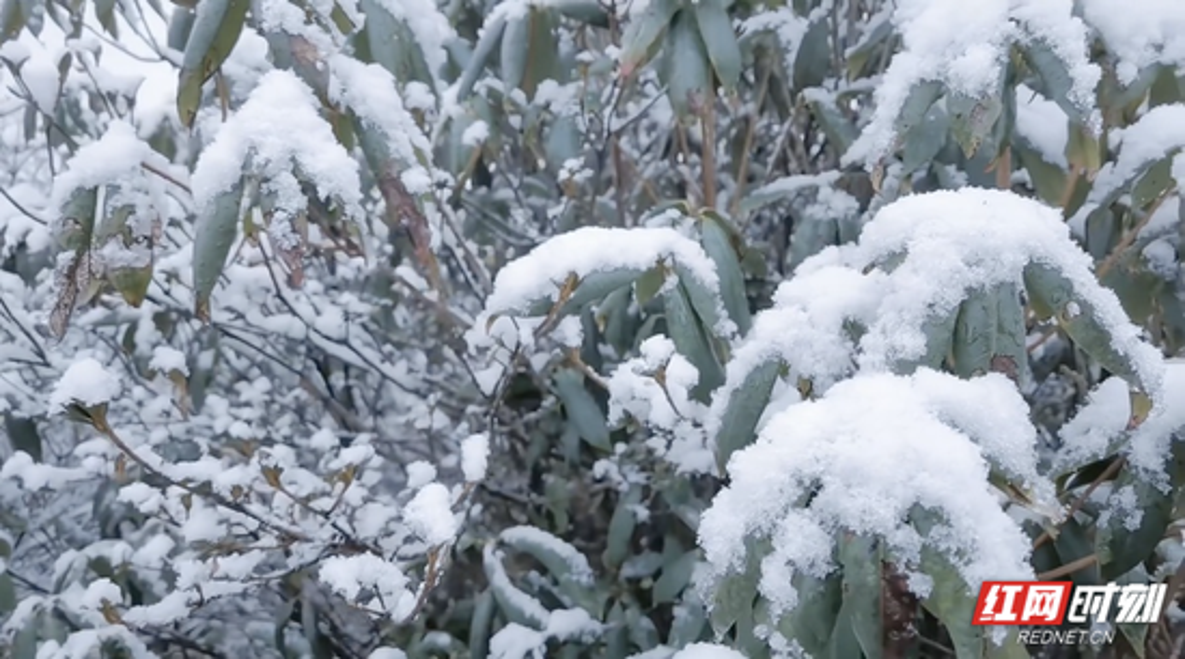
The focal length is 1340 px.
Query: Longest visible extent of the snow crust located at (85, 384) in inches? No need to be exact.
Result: 2 inches
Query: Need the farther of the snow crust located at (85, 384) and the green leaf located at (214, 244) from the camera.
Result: the snow crust
